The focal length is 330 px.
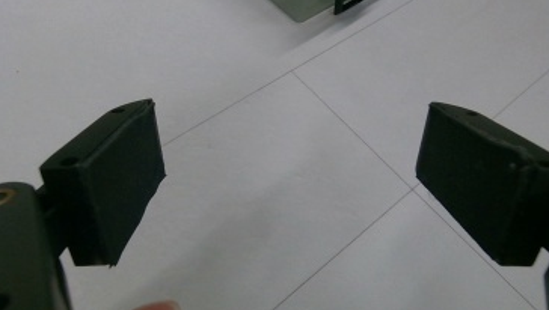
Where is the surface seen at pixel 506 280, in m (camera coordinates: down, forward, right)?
(0.054, 0.143, 0.100)

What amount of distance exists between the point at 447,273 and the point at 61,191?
0.148 meters

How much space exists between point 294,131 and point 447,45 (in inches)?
4.68

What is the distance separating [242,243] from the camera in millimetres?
145

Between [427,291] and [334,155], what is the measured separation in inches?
2.85

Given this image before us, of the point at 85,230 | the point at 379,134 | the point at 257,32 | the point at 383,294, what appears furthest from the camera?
the point at 257,32

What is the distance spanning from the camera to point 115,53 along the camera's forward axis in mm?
194

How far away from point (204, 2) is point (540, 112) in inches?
8.48

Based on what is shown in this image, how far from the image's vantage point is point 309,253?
144mm

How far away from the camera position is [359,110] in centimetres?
18.1

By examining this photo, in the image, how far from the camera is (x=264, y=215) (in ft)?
0.496

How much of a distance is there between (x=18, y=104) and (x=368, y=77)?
19.6 centimetres

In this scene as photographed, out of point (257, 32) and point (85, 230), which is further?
point (257, 32)

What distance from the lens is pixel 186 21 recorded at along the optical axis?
209 mm

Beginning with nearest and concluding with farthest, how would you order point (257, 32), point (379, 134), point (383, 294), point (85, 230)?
1. point (85, 230)
2. point (383, 294)
3. point (379, 134)
4. point (257, 32)

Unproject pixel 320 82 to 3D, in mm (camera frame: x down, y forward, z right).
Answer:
(-42, 190, 27)

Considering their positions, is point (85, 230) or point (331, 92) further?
point (331, 92)

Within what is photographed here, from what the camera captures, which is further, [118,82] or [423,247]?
[118,82]

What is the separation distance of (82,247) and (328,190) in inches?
4.33

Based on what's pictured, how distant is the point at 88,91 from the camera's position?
0.180 m

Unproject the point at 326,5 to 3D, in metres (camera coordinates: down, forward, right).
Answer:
(-0.098, 0.213, 0.034)

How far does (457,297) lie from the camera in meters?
0.139

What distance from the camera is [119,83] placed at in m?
0.183
